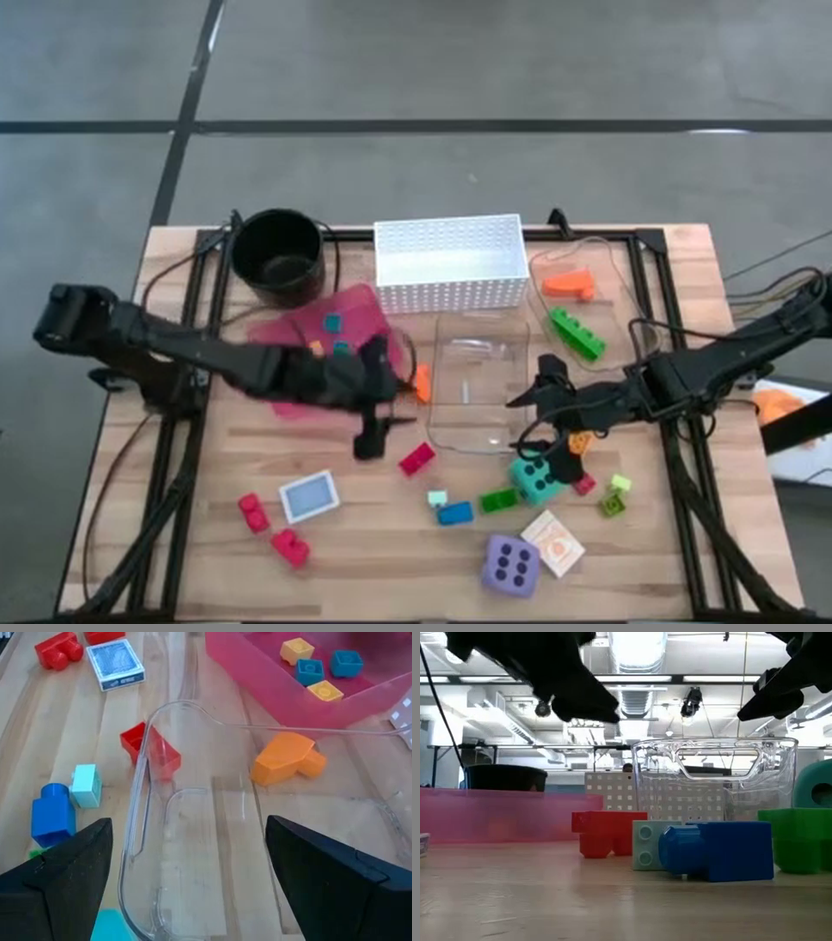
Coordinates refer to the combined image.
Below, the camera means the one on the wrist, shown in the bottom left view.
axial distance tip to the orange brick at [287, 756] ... 181 millimetres
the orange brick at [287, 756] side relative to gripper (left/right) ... right
